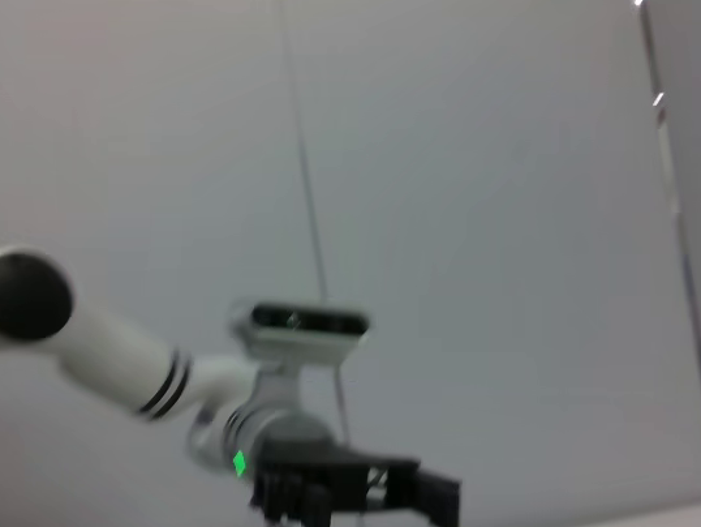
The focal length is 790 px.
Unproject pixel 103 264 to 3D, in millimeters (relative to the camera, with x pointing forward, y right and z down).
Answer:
(830, -256, 1)

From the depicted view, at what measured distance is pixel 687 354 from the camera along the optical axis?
885mm

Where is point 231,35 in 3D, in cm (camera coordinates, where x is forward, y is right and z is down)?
(85.4, -12.7, -24.3)

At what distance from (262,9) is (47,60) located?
0.23 metres

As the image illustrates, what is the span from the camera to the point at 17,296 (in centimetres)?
48.5

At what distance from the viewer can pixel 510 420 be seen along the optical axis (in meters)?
0.87

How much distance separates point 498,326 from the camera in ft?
2.84

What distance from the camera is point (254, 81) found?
85.3cm

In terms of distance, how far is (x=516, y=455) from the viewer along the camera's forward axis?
0.87 metres

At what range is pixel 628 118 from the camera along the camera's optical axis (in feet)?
2.92

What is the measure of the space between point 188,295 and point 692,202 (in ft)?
1.84

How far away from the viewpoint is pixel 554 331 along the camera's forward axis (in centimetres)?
87.0

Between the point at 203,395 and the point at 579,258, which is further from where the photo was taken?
the point at 579,258

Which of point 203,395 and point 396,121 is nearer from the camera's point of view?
point 203,395

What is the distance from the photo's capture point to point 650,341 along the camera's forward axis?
0.88 m

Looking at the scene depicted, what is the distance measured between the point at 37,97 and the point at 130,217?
0.16 metres

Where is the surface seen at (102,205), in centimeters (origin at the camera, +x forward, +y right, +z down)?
(83.2, -25.8, -6.0)

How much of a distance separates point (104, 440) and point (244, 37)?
0.45 metres

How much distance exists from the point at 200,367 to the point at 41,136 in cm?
38.1

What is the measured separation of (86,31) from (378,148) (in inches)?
12.94
